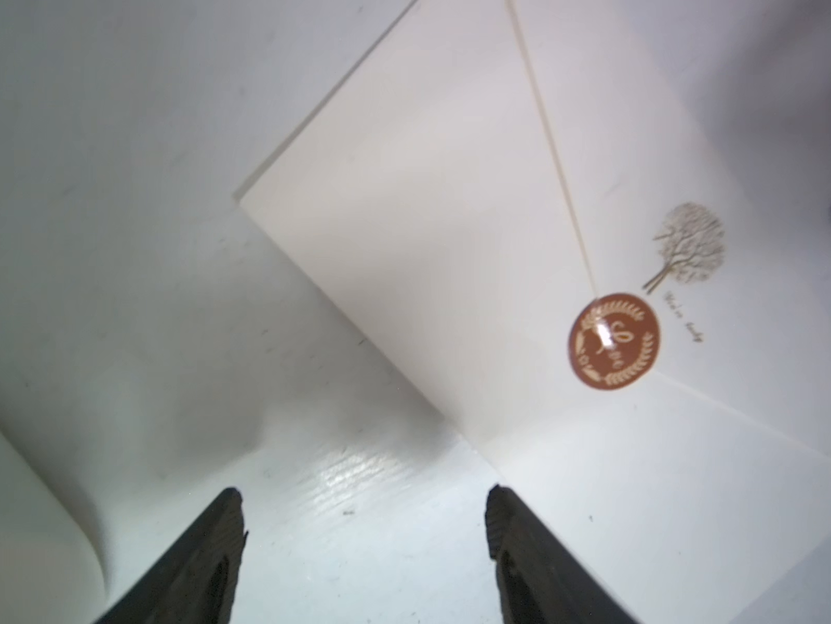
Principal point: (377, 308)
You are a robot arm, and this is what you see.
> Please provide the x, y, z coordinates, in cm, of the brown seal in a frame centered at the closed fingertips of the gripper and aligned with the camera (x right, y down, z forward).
(7.4, -4.4, 1.2)
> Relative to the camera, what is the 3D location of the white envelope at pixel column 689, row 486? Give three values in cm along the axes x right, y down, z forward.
(10.6, 5.6, 11.8)
